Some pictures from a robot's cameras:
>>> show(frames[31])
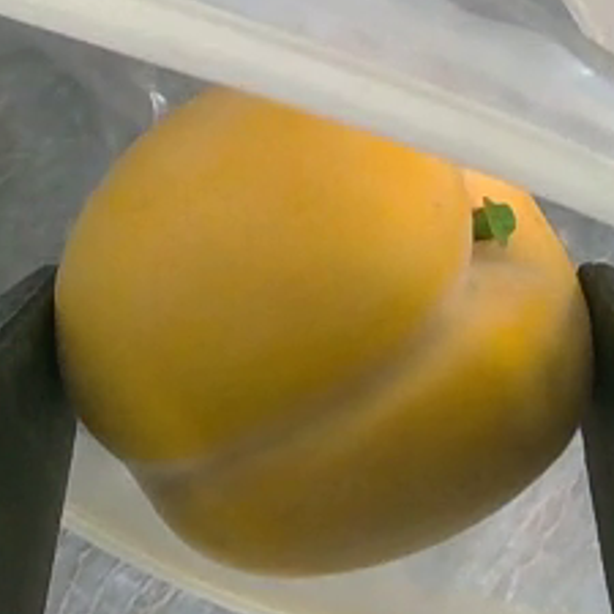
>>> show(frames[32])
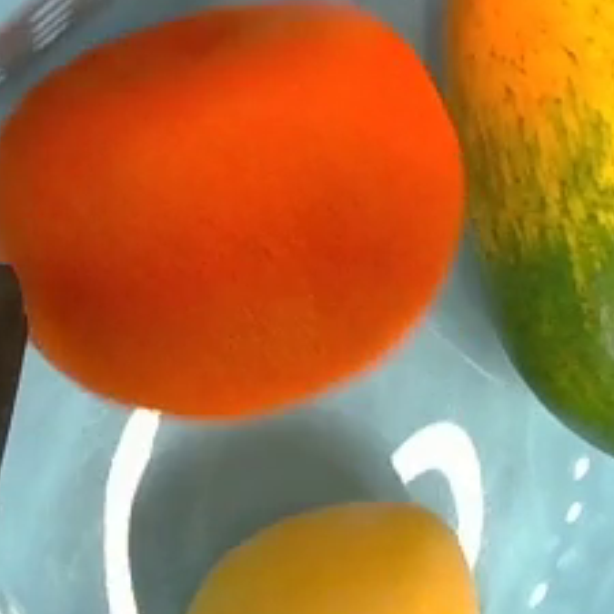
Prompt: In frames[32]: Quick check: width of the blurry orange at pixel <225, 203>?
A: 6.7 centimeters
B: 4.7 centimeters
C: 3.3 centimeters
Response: A

